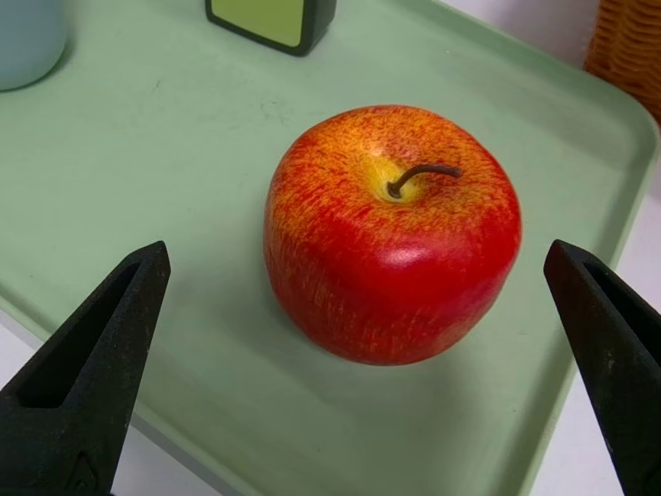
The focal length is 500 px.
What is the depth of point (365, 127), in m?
0.147
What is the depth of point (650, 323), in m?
0.090
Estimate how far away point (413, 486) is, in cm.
16.1
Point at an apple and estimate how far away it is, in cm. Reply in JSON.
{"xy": [395, 226], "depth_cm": 12.6}
